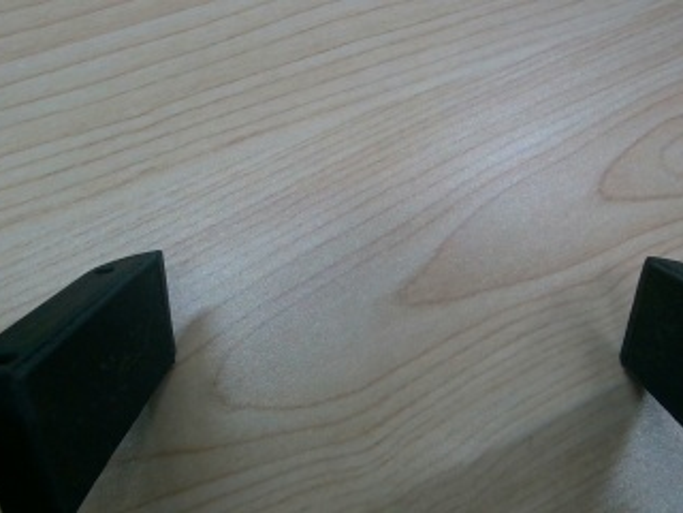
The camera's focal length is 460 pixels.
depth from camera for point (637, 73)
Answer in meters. 0.127
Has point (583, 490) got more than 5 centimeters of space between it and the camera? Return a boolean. true
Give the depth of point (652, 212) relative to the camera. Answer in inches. 4.3
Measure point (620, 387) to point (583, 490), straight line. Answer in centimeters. 2.2
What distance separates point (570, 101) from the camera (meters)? 0.124
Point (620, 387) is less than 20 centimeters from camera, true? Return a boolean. true
